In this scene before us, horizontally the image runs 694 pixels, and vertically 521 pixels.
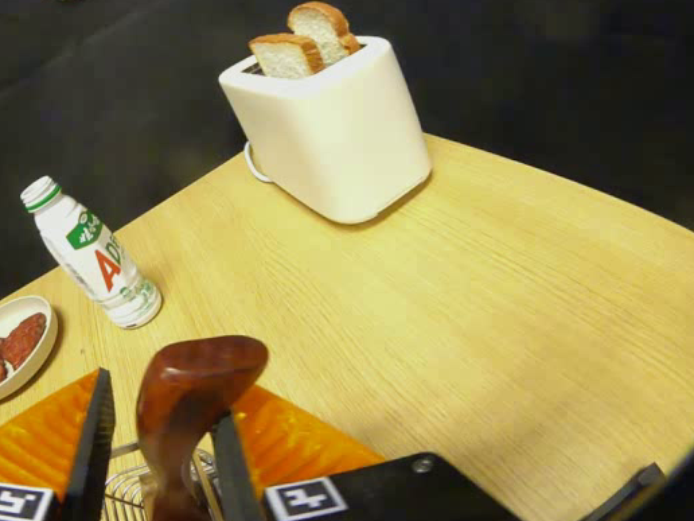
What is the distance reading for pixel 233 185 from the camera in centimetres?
56.2

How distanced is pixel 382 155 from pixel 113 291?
0.900 ft

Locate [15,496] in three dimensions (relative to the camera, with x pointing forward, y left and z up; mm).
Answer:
(58, 57, -62)

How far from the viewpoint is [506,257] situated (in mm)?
317

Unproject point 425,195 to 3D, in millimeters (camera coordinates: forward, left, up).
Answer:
(404, -77, 64)

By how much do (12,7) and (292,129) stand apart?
1.515 feet

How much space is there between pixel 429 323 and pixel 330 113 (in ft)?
0.61

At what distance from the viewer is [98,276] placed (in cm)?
33.2

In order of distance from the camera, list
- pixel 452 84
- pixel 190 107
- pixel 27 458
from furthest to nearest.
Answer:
pixel 452 84, pixel 190 107, pixel 27 458

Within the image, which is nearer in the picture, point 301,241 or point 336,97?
point 336,97

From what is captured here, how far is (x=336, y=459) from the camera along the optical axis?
0.351ft

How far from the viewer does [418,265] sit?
1.130 feet

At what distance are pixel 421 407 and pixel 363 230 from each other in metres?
0.20

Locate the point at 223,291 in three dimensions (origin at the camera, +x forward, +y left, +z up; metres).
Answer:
(0.397, 0.115, -0.034)

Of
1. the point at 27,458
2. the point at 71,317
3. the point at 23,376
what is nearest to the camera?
the point at 27,458

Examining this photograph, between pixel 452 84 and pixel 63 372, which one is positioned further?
pixel 452 84

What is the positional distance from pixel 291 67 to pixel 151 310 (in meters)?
0.29

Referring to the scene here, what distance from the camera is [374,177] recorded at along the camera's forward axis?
0.36 metres

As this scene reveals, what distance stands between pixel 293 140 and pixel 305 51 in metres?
0.09

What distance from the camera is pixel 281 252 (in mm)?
416

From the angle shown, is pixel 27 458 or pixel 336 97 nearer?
pixel 27 458

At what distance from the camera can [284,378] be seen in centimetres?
30.1

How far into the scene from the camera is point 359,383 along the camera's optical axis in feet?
0.92
